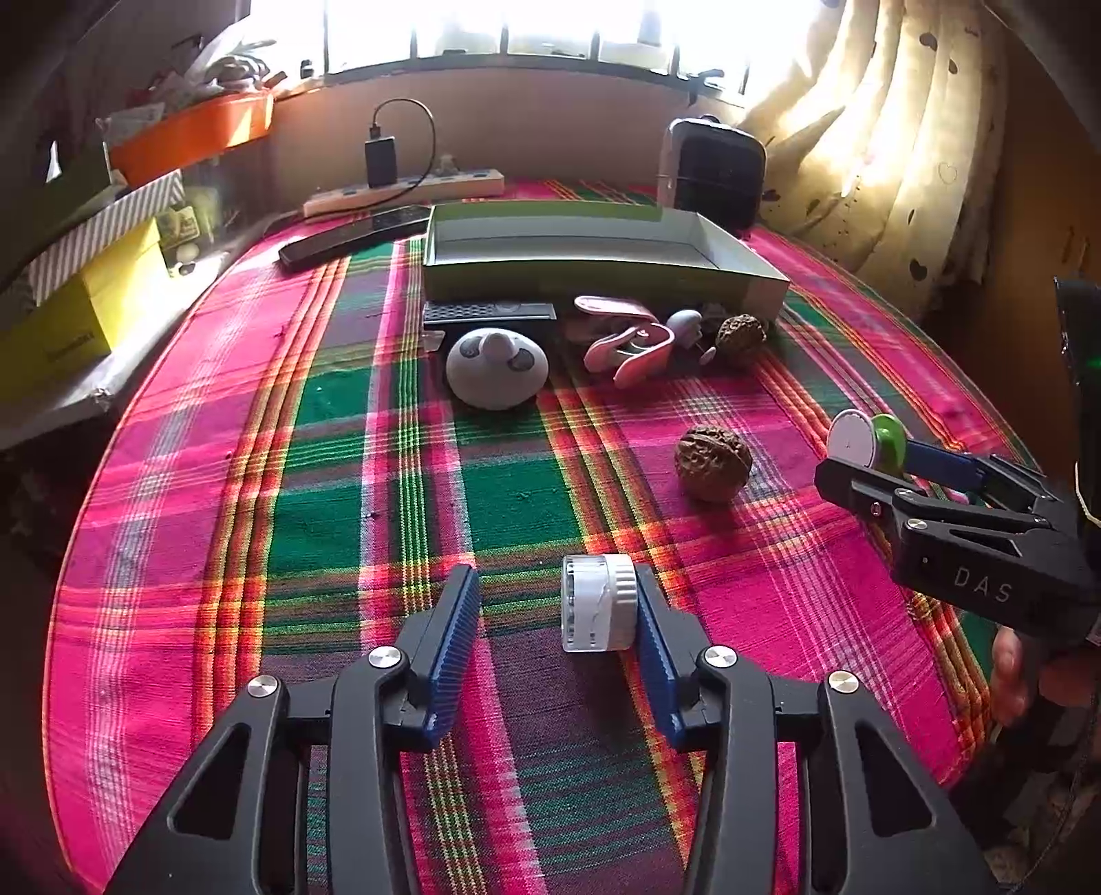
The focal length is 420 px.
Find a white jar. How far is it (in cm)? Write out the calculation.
Position in the image: (597, 603)
Edges: (561, 604), (638, 603)
Apparent size = √((638 - 561)² + (604 - 603)²) = 77 px
Actual size ≈ 1.9 cm
Distance = focal length · actual size / apparent size = 420 · 1.9 / 77 = 10.4 cm
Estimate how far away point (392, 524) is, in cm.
14.1
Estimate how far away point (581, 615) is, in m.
0.102
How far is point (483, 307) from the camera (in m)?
0.196
